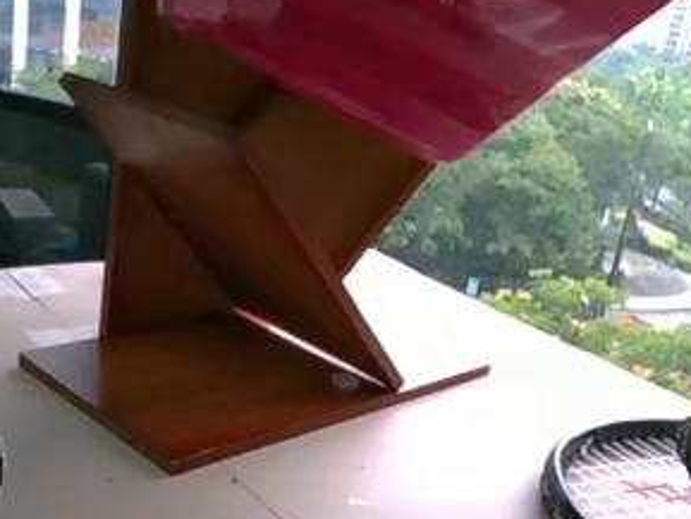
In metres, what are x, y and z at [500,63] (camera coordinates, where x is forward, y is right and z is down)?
(0.415, 0.065, -0.081)

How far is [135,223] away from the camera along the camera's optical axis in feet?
1.99

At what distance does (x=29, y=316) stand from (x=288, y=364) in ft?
0.62

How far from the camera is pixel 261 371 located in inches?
23.36

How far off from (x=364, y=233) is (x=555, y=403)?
7.34 inches

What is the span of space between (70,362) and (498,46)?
31.5 centimetres

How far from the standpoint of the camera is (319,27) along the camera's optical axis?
0.42m

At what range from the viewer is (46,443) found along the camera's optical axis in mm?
480

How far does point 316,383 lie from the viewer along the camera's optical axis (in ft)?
1.94

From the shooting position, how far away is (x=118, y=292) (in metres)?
0.61

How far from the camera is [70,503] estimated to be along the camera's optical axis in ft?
1.41

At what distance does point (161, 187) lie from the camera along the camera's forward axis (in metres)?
0.57

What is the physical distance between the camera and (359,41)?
0.42m

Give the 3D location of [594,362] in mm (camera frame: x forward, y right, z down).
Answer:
(723, 186, 79)

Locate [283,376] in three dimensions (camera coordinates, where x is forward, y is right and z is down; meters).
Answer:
(0.594, -0.039, 0.075)

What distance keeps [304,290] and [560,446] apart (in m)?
0.17

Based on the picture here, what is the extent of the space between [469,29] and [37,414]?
0.30 metres
